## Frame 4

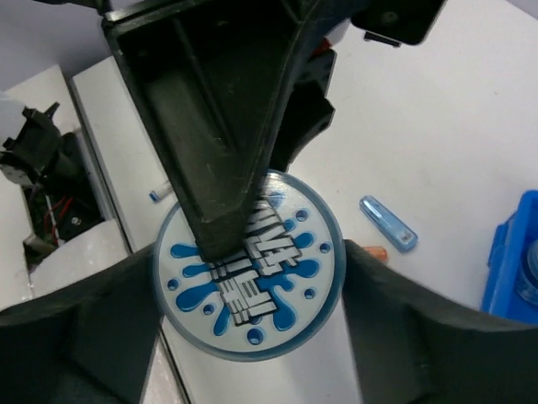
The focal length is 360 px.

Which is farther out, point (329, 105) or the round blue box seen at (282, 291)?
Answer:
Point (329, 105).
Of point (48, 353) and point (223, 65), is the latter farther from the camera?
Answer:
Yes.
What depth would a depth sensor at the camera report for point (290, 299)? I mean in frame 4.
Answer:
11.4 centimeters.
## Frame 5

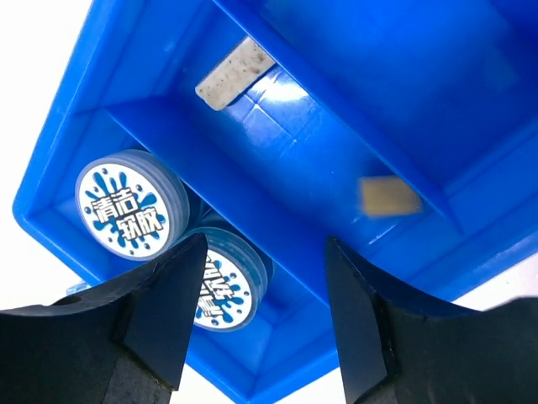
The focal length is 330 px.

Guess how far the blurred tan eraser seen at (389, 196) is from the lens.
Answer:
20.0 centimeters.
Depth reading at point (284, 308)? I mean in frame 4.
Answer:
11.4 centimeters.
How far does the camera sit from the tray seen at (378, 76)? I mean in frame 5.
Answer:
18.8 centimeters.
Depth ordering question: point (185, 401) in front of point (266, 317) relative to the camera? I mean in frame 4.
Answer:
No.
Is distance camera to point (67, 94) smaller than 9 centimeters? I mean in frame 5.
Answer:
No.
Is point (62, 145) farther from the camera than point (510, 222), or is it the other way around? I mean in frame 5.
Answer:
Point (62, 145).
